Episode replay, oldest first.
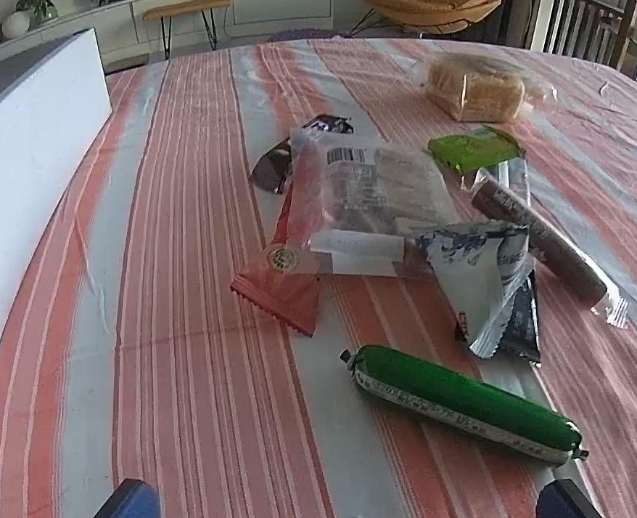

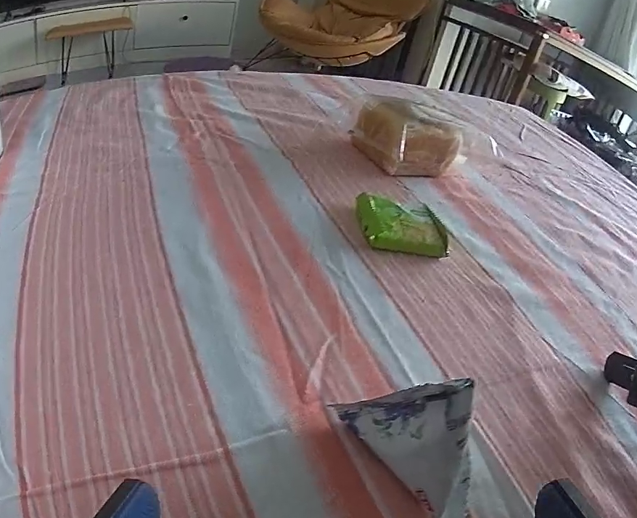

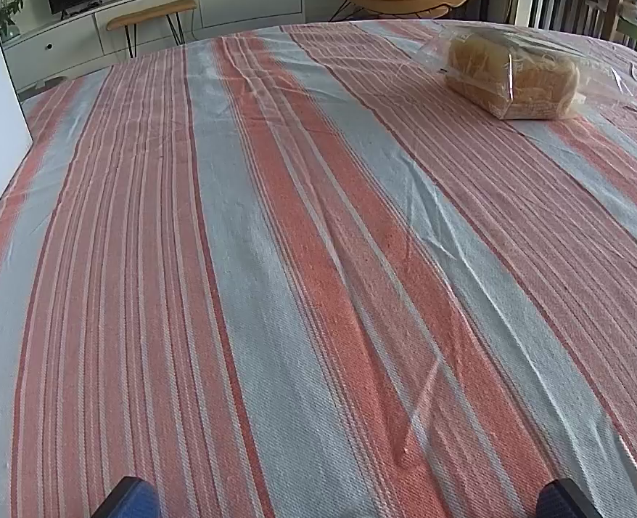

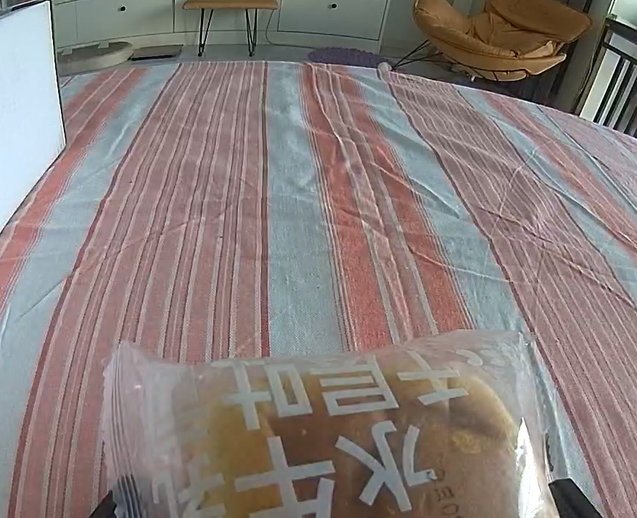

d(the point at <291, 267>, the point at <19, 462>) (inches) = 5
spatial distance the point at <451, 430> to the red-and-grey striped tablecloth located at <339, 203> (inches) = 6
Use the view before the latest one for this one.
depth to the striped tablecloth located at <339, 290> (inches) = 6
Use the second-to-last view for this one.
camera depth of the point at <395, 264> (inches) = 7
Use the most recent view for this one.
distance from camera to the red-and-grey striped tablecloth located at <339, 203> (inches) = 9
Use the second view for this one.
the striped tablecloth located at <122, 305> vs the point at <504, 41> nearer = striped tablecloth located at <122, 305>
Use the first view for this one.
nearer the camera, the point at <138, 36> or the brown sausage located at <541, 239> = brown sausage located at <541, 239>
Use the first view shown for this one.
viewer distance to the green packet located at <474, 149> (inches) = 12
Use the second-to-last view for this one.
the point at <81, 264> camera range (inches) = 7
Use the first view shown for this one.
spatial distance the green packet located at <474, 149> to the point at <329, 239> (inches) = 6
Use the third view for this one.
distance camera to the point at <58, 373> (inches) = 5
